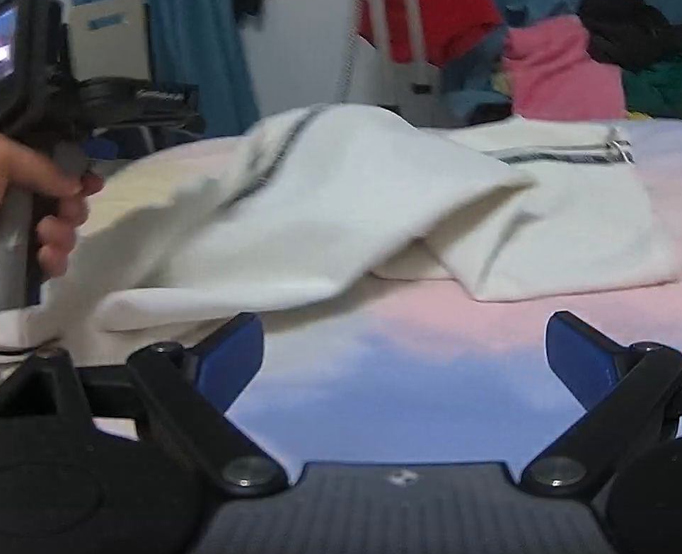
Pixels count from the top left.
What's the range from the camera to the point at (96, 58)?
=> 1.243 metres or so.
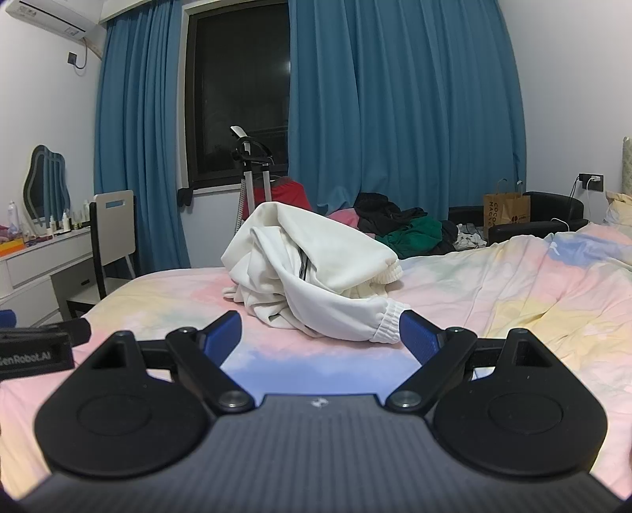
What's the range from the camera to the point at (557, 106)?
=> 1.202 metres or so.
